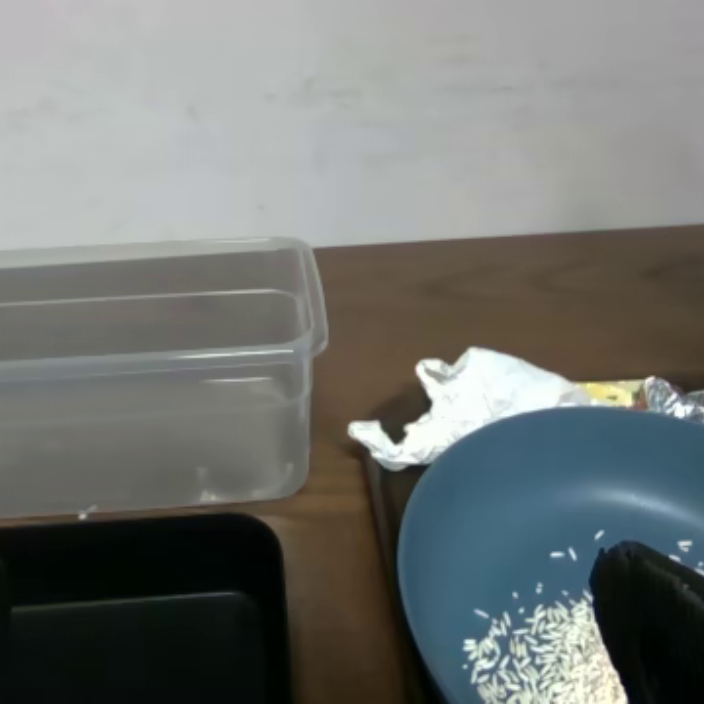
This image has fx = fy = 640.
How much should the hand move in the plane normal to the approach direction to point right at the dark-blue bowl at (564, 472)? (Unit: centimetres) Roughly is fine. right by 13 cm, down by 12 cm
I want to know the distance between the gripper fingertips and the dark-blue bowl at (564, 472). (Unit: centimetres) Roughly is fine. approximately 25 cm
